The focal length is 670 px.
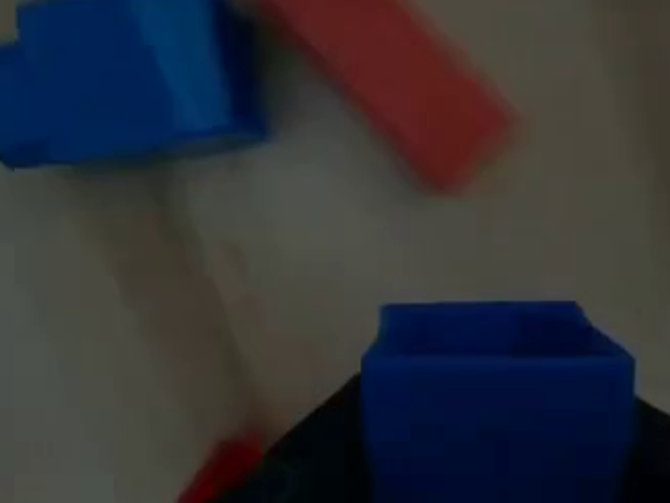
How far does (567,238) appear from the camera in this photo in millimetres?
158

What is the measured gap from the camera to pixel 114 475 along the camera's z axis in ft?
0.596

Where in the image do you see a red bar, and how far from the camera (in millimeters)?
(353, 42), 149 millimeters

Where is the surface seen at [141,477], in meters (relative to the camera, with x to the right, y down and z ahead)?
(-0.050, 0.060, 0.180)

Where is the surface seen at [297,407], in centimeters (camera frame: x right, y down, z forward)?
(-0.9, 4.0, 17.2)

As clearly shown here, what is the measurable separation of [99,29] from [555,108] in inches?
3.90

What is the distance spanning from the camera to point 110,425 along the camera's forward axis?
181mm

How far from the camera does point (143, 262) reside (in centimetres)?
17.5

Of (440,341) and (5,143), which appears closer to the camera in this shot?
(440,341)

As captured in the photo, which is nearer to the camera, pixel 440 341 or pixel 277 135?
pixel 440 341

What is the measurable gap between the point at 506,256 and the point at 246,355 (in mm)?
70

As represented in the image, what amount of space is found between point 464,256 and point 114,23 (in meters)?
0.090

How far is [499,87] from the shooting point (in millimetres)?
157

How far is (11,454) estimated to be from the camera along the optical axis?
0.609ft

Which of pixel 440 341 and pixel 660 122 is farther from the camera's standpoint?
pixel 660 122

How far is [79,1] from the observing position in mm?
139

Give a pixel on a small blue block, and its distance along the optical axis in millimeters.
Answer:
(504, 431), 75 millimeters

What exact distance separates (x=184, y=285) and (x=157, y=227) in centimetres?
1.6

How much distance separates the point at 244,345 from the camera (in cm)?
17.3
